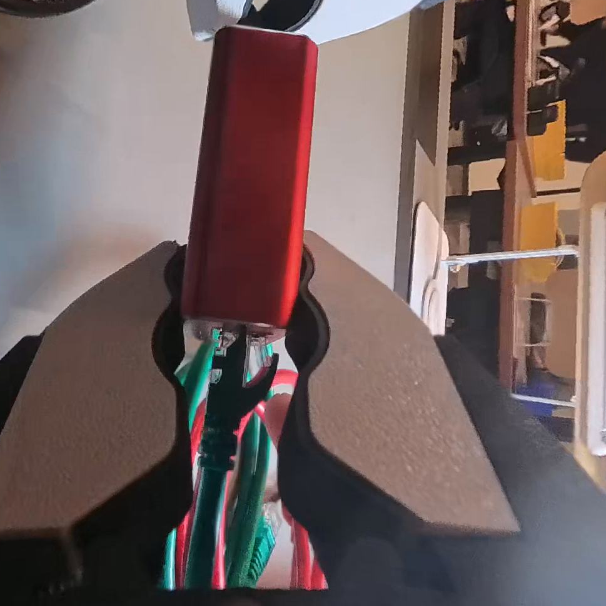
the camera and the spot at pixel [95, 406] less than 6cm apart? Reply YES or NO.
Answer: NO.
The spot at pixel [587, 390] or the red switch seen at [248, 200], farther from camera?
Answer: The spot at pixel [587, 390].
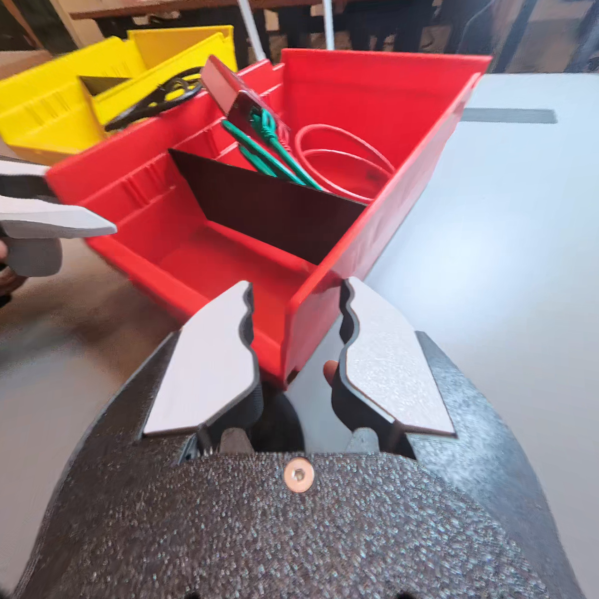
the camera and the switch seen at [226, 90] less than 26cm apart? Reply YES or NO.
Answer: YES.
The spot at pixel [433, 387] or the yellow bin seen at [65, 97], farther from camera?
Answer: The yellow bin seen at [65, 97].
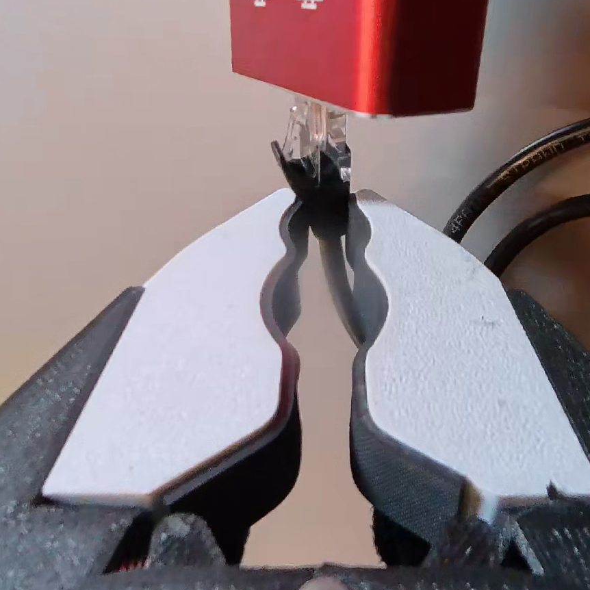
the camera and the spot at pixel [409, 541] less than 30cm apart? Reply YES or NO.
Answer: YES.
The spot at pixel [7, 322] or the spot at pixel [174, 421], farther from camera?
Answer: The spot at pixel [7, 322].
